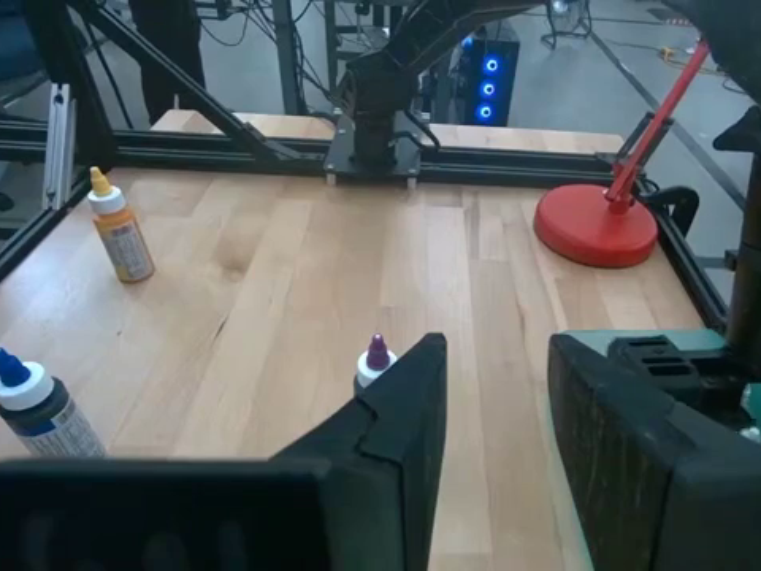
What's the hand-relative offset to the bottle located at x=38, y=411? It needs 10.3 in to the left, 5.1 in down and 6.8 in forward.
